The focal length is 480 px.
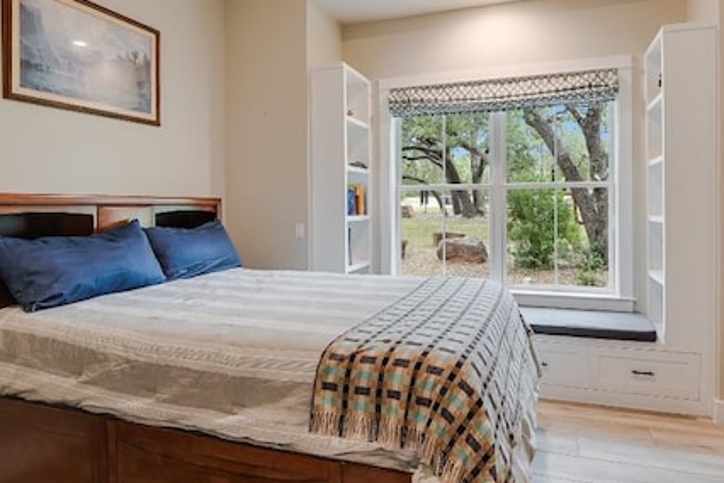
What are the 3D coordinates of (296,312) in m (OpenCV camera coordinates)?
(-0.25, 0.27, 1.89)

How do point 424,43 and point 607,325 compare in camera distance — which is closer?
point 607,325

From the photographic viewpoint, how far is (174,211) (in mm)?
3232

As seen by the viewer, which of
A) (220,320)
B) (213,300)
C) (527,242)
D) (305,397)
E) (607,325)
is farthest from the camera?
(527,242)

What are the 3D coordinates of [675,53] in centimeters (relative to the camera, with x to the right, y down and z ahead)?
(182, -109, 258)

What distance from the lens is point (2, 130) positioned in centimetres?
230

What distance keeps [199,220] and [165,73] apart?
1013 millimetres

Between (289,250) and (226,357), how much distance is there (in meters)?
2.12

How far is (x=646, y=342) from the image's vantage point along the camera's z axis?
2.81 metres

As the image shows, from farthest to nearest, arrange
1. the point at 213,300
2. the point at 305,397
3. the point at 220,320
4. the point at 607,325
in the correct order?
the point at 607,325 > the point at 213,300 > the point at 220,320 > the point at 305,397

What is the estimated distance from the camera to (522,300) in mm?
3617

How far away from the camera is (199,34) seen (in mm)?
3469

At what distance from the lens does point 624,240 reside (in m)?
3.34

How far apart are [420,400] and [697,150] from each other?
243 centimetres

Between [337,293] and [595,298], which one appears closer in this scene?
[337,293]

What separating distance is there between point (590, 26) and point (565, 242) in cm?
160

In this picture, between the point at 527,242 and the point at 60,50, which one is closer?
the point at 60,50

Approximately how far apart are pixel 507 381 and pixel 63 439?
1535 millimetres

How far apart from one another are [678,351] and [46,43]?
3832 mm

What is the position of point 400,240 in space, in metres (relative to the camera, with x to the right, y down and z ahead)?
(0.34, -0.02, 4.06)

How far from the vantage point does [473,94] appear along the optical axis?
354 cm

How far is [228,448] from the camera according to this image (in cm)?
152

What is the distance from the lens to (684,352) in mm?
2743
